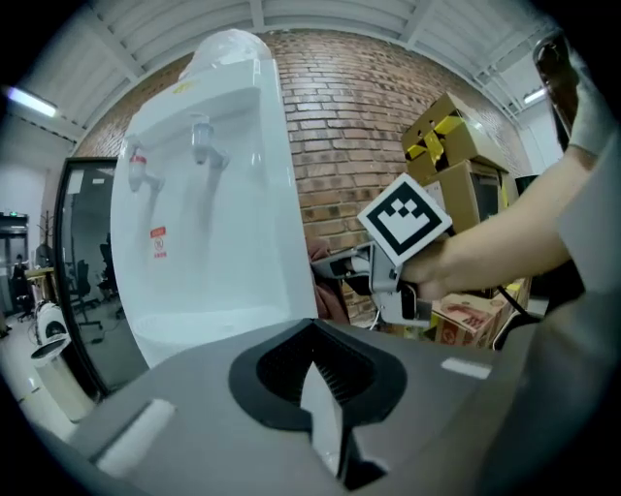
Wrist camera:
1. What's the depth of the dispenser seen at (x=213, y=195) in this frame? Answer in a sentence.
Seen from the camera, the dispenser seen at (x=213, y=195) lies at a depth of 0.156 m.
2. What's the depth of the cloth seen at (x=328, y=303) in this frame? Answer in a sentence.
Seen from the camera, the cloth seen at (x=328, y=303) lies at a depth of 0.201 m.
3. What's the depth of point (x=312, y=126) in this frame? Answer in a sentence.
Seen from the camera, point (x=312, y=126) lies at a depth of 0.545 m.
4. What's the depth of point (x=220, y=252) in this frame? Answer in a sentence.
Seen from the camera, point (x=220, y=252) lies at a depth of 0.157 m.
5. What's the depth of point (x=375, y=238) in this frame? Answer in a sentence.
Seen from the camera, point (x=375, y=238) lies at a depth of 0.133 m.
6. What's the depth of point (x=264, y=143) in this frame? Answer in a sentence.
Seen from the camera, point (x=264, y=143) lies at a depth of 0.133 m.
